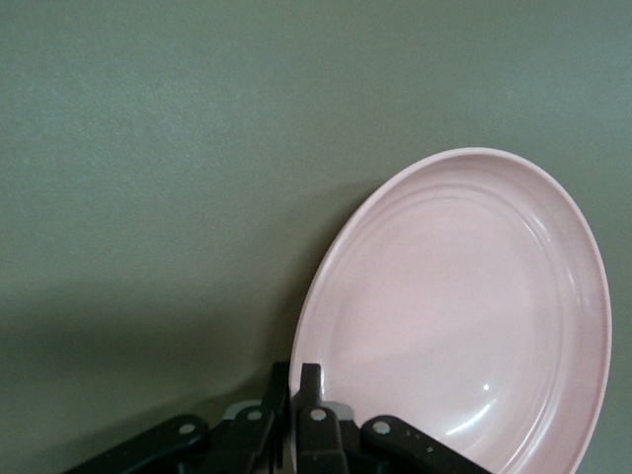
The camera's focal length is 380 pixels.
Does the pink plate @ (464, 316) lie farther from the camera than the surface at (265, 316)? (yes/no) -> yes
How much more distant than the surface at (106, 195) is the surface at (302, 93)? Answer in a sentence. -> The difference in camera distance, the surface at (302, 93) minus the surface at (106, 195), is 0.029m.
Using depth, how far is the surface at (106, 195) from the pink plate @ (464, 316)? Answer in a sentence. -> Taking depth into account, the surface at (106, 195) and the pink plate @ (464, 316) are 0.173m apart.
What's nearer the camera in this picture, the surface at (541, 382) or the surface at (84, 445)? Answer in a sentence. -> In this photo, of the surface at (541, 382) and the surface at (84, 445), the one closer to the camera is the surface at (84, 445).
Estimate the real-world distance between the surface at (172, 118) and the surface at (302, 93). Tell me briefly. -> Straight-line distance, the surface at (172, 118) to the surface at (302, 93): 0.056m.
Estimate the distance between the camera and the surface at (172, 118). Answer in a sentence. -> From where the picture was taken, the surface at (172, 118) is about 0.145m away.
What depth would a depth sensor at the camera report for the surface at (391, 239)? Tell me briefly. -> The surface at (391, 239) lies at roughly 0.177m from the camera.
